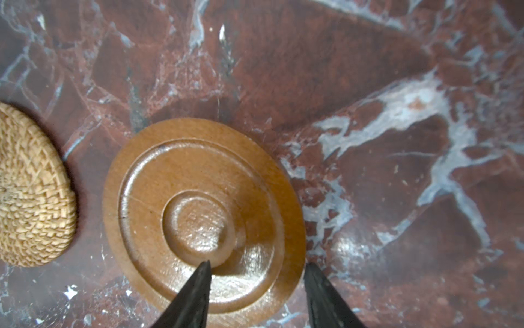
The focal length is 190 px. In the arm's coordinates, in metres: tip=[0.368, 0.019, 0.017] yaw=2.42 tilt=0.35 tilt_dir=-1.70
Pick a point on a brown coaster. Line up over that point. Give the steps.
Brown coaster: pixel (201, 199)
Where the gripper would land: (252, 271)
Offset right in the picture ≈ -0.026 m
Offset up in the picture ≈ 0.034 m
Picture right, in the arm's axes = (cos(yaw), sin(yaw)) = (cos(2.42), sin(2.42)) = (-0.751, 0.661)
Picture up, in the arm's axes = (-sin(yaw), cos(yaw)) = (-0.661, -0.751)
Move = offset right × picture right + offset up × picture up = -0.026 × (-0.751, 0.661) + 0.034 × (-0.661, -0.751) = (-0.003, -0.043) m
Target = tip + move = (0.368, 0.019) + (-0.003, -0.043) = (0.365, -0.024) m
Distance to move = √((-0.003)² + (-0.043)²) = 0.043 m
Lined up already (within 0.02 m)? 0.043 ≥ 0.02, so no
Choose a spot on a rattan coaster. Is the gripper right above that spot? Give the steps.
Rattan coaster: pixel (37, 195)
Where the gripper would land: (252, 271)
Offset right in the picture ≈ -0.138 m
Offset up in the picture ≈ 0.029 m
Picture right, in the arm's axes = (cos(yaw), sin(yaw)) = (cos(2.42), sin(2.42)) = (-0.751, 0.661)
Picture up, in the arm's axes = (-sin(yaw), cos(yaw)) = (-0.661, -0.751)
Move = offset right × picture right + offset up × picture up = -0.138 × (-0.751, 0.661) + 0.029 × (-0.661, -0.751) = (0.084, -0.113) m
Target = tip + move = (0.368, 0.019) + (0.084, -0.113) = (0.452, -0.094) m
Distance to move = √(0.084² + (-0.113)²) = 0.141 m
Lined up (within 0.02 m)? 0.141 ≥ 0.02, so no
